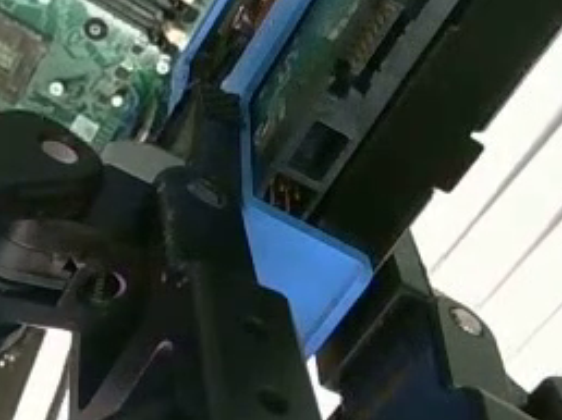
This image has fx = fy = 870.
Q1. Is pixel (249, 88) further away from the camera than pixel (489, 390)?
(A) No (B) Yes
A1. (B) Yes

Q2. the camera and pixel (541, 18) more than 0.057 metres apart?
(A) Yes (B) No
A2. (A) Yes

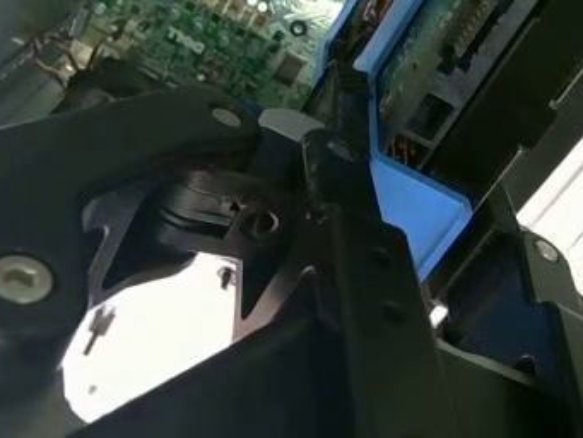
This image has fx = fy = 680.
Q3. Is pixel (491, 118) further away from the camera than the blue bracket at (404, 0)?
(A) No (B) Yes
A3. (A) No

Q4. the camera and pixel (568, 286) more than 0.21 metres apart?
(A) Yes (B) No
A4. (B) No

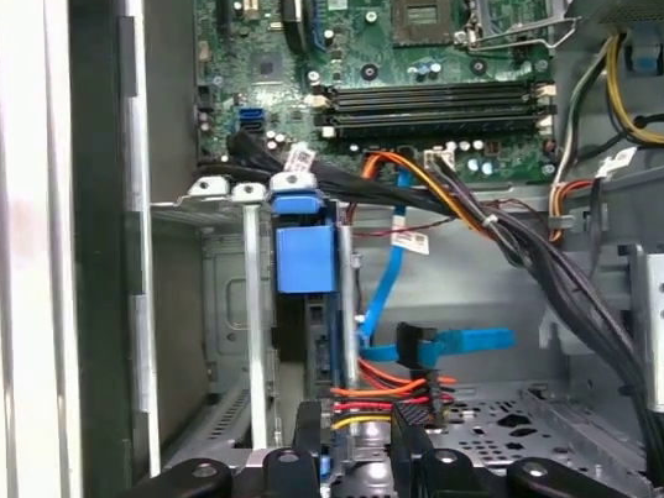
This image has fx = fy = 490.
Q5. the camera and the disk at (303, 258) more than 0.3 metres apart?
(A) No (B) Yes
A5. (A) No

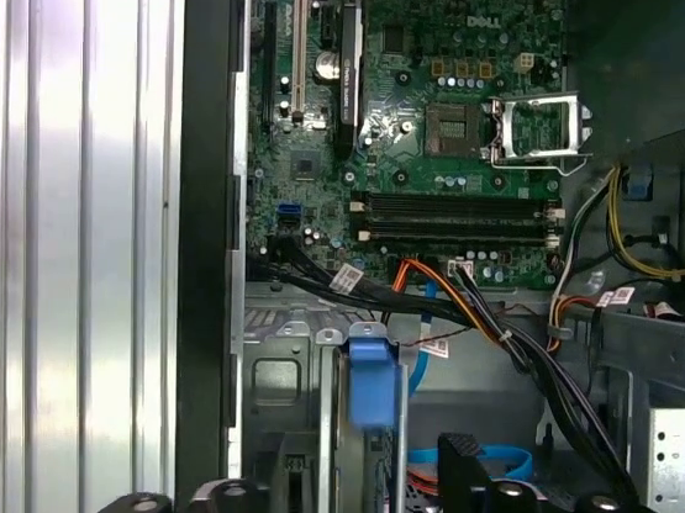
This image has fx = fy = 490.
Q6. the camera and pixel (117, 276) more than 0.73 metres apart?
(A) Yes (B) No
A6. (B) No

